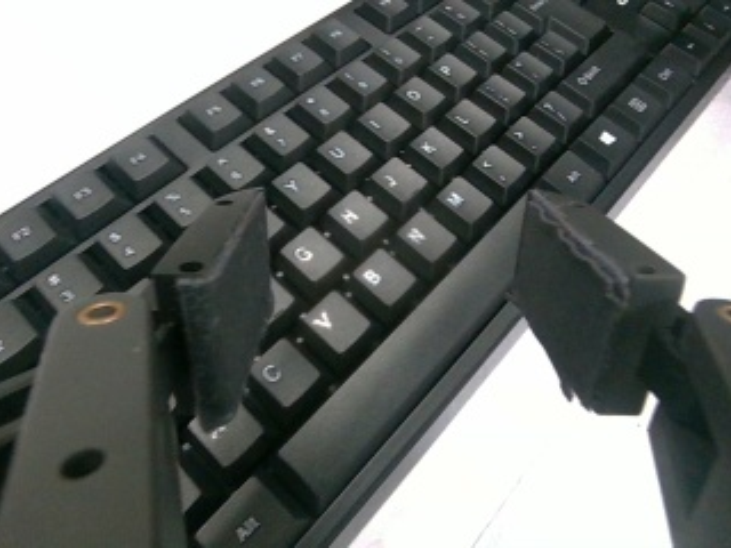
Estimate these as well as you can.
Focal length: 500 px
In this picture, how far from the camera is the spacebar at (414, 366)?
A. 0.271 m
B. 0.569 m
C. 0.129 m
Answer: C
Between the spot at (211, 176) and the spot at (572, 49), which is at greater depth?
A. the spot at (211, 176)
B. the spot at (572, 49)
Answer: B
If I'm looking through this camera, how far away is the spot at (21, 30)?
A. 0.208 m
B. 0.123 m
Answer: A
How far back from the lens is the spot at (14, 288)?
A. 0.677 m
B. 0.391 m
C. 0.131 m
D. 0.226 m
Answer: C
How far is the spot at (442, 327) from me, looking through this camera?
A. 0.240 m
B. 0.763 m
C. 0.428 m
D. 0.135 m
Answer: D
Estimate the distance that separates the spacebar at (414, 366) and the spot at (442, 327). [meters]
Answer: 0.014 m
